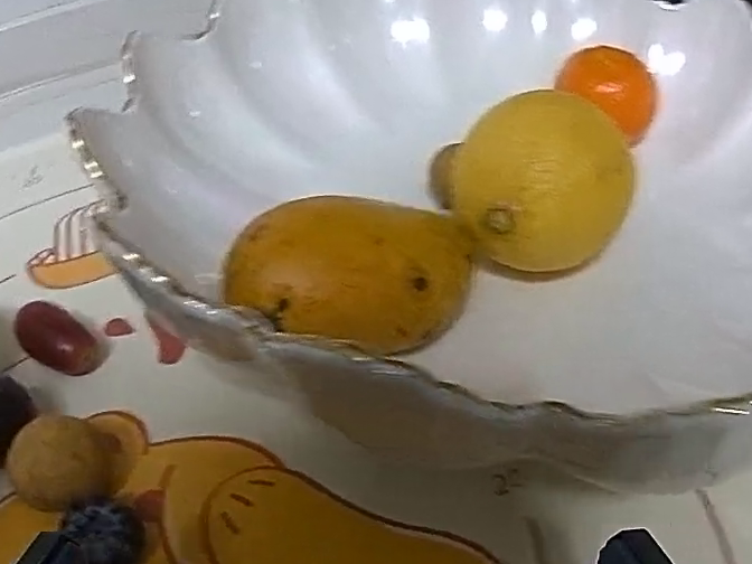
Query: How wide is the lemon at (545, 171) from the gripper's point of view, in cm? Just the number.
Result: 5.2
